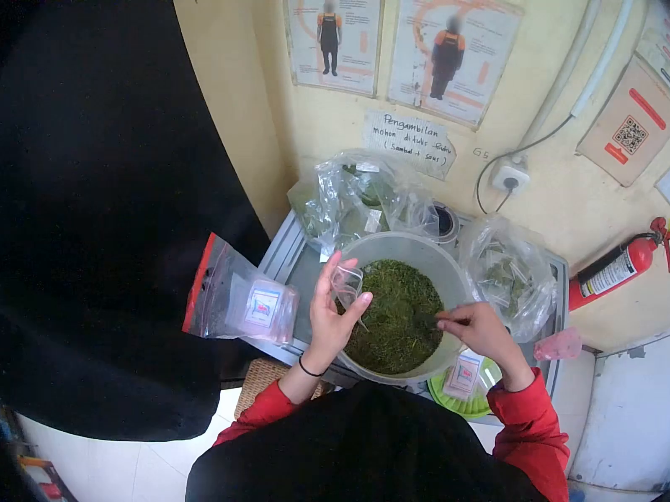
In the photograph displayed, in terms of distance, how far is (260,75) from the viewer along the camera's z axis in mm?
547

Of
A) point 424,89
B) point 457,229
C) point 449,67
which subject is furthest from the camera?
point 457,229

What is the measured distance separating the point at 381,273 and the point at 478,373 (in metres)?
0.336

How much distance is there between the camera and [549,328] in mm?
553

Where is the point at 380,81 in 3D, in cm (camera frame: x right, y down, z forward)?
(9.3, -37.0, 47.0)

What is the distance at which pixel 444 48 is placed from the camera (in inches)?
13.32

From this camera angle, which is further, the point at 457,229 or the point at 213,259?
the point at 457,229

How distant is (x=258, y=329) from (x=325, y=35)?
638 millimetres

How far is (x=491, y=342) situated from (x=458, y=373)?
280 millimetres

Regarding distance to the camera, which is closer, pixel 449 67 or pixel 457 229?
pixel 449 67

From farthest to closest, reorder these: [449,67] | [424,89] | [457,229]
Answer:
[457,229]
[424,89]
[449,67]

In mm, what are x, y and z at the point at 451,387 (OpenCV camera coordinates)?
(254, 305, 474)

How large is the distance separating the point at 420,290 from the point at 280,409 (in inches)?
13.29

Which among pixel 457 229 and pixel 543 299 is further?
pixel 457 229

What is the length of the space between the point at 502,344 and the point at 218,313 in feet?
1.566

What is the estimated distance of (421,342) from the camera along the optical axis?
0.441 meters

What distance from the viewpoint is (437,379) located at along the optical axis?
0.490 m

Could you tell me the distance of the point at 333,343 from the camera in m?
0.303

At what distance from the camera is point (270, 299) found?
21.11 inches

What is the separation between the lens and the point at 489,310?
0.958 ft

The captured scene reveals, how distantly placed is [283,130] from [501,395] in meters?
0.854

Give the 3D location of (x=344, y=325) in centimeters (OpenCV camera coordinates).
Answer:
(1.1, 8.7, 29.6)

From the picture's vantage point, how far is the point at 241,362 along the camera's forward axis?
78.8 cm
